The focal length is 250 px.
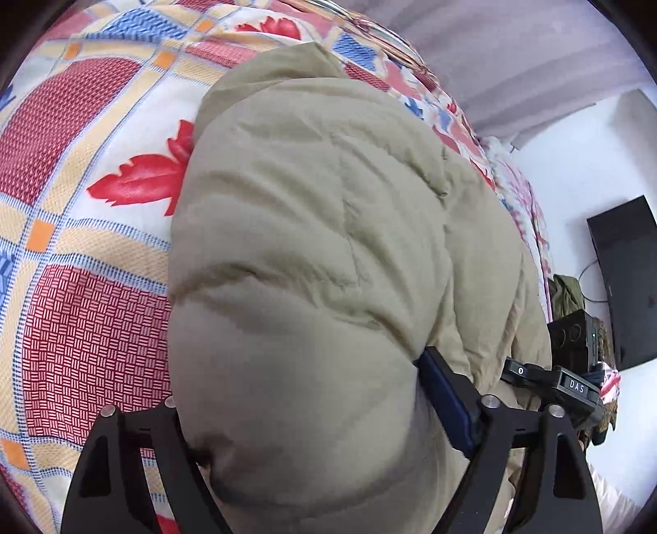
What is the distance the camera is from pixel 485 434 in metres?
0.054

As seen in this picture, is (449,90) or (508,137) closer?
(449,90)

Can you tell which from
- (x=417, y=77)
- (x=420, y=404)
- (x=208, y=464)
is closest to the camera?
(x=208, y=464)

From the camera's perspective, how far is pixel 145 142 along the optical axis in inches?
4.94

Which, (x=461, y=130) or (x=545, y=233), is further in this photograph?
(x=545, y=233)

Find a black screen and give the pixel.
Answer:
(623, 280)

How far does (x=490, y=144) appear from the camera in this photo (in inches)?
31.64

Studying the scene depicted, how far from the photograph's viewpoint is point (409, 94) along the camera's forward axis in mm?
384

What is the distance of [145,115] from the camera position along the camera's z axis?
4.79 inches

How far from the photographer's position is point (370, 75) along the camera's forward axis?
0.280m

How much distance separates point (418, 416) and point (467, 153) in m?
0.688

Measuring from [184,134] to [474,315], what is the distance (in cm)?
22.7

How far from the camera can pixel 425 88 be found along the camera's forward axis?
1.559ft

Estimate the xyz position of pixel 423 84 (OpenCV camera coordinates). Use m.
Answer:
(0.261, -0.552, 0.518)

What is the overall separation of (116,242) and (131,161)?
61 mm

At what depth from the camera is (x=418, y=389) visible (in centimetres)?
9.3

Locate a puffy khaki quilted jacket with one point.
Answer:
(328, 268)

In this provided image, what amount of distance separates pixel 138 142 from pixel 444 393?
0.757ft

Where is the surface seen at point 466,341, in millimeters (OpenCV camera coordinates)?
(67, 30, 110)
